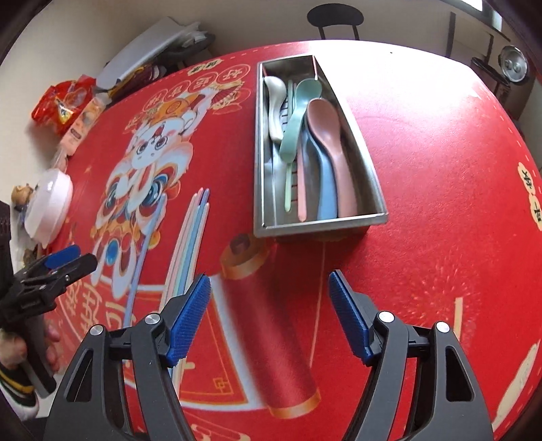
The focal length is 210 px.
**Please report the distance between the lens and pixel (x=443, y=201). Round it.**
I'd estimate 15cm.

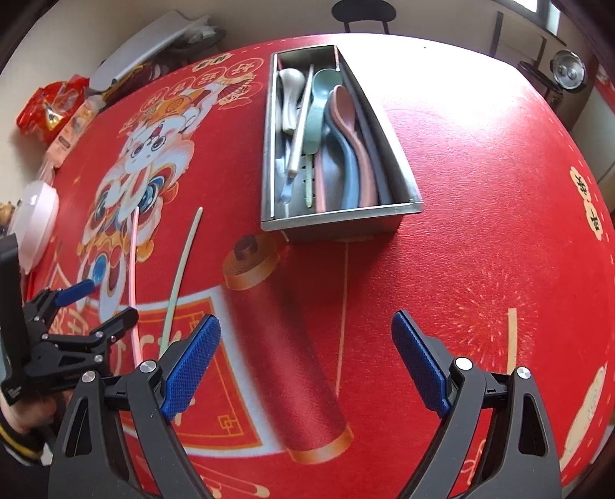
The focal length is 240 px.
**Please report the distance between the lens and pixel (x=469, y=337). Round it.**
I'd estimate 13cm.

